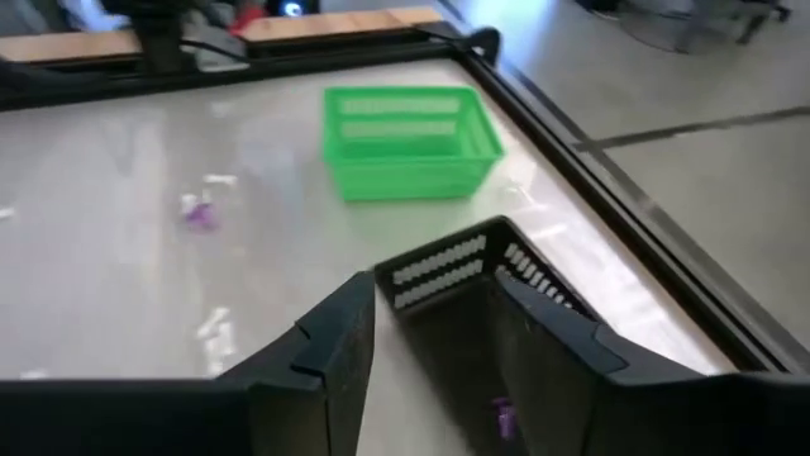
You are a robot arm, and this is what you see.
How far apart are the jaw tips and the black basket seen at (434, 280)? Use a full sentence. -> The black basket seen at (434, 280) sits 187 millimetres from the gripper's fingertips.
